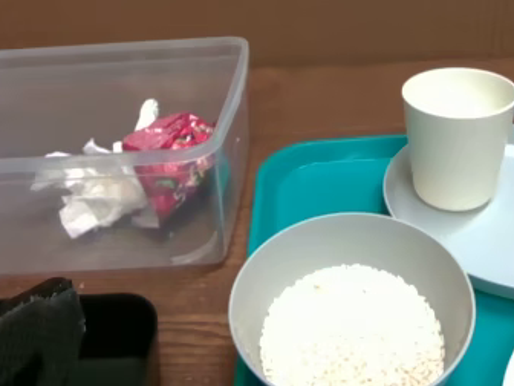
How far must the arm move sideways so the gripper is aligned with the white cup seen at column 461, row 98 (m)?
0.103 meters right

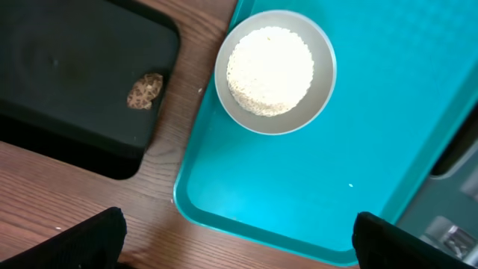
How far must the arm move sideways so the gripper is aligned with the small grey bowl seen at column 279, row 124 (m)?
0.046 meters right

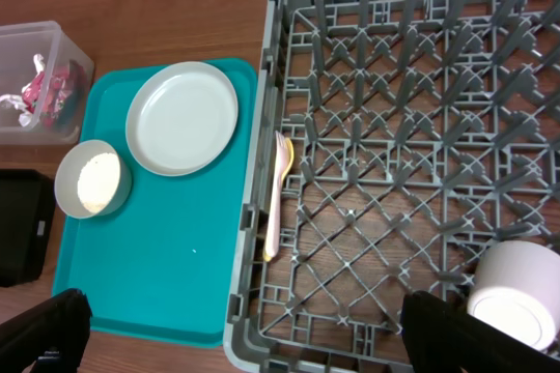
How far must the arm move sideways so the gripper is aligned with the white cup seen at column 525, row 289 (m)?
0.219 meters right

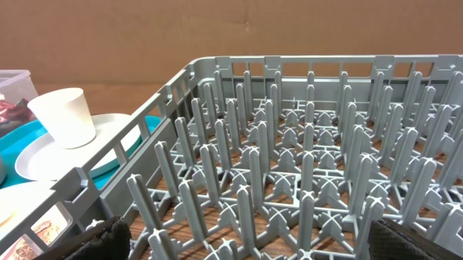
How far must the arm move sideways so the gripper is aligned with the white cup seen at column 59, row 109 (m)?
0.292 meters left

